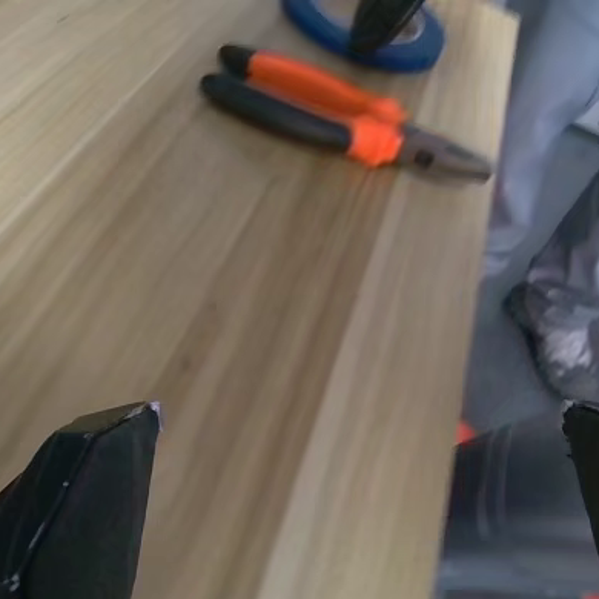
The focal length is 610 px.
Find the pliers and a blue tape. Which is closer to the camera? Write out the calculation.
Pliers: pixel (286, 95), depth ≈ 31.6 cm
Blue tape: pixel (415, 54), depth ≈ 38.7 cm
Comparison: 31.6 < 38.7
Answer: pliers
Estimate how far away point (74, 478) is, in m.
0.07
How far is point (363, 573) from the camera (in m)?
0.21
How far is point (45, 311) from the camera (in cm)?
23.5
